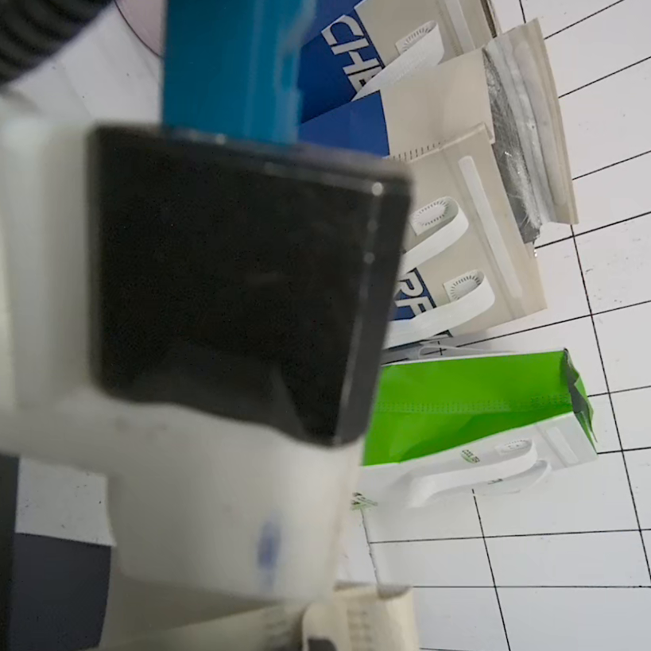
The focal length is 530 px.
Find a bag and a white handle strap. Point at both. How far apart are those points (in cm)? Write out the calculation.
Bag: at (479, 424), depth: about 44.8 cm
White handle strap: at (443, 324), depth: about 45.7 cm
Gap across the image: about 8.4 cm
Depth gap = 45.7 - 44.8 = 0.9 cm
Distance = sqrt(gap across the image^2 + depth gap^2) = sqrt(8.4^2 + 0.9^2) = 8.4 cm
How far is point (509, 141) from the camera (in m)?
0.446
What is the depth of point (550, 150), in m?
0.436
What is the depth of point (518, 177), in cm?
46.7
